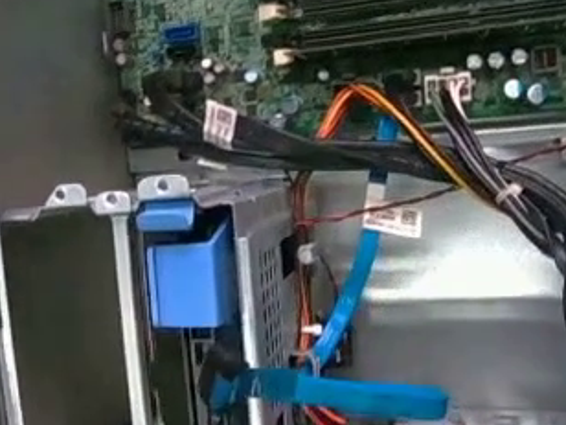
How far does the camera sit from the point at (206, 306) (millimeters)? 226 mm, roughly.
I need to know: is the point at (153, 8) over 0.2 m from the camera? yes
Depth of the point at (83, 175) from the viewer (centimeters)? About 32.6 cm.
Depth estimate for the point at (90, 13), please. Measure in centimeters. 34.6 cm or so.
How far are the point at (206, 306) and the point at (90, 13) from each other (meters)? My estimate is 0.186 m.
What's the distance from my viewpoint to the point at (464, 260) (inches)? Maybe 14.4 in.
